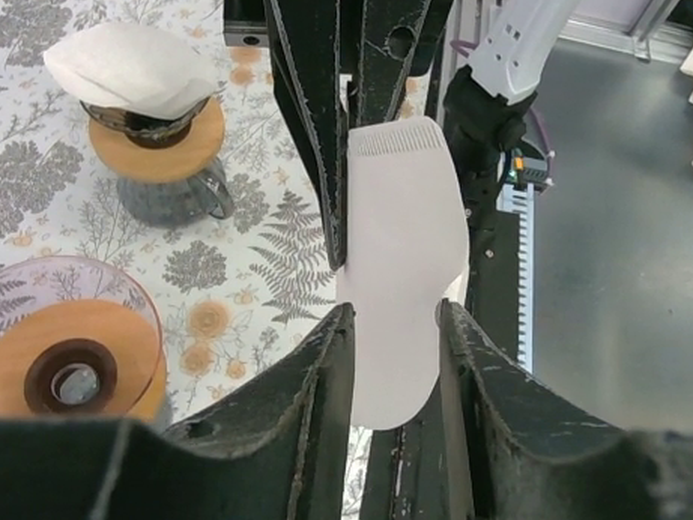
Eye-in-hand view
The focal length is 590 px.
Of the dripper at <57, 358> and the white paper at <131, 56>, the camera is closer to the dripper.
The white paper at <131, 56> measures 7.0 centimetres across.
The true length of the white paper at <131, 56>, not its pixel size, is 13.2 centimetres.
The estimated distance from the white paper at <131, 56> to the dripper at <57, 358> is 25.2 centimetres.
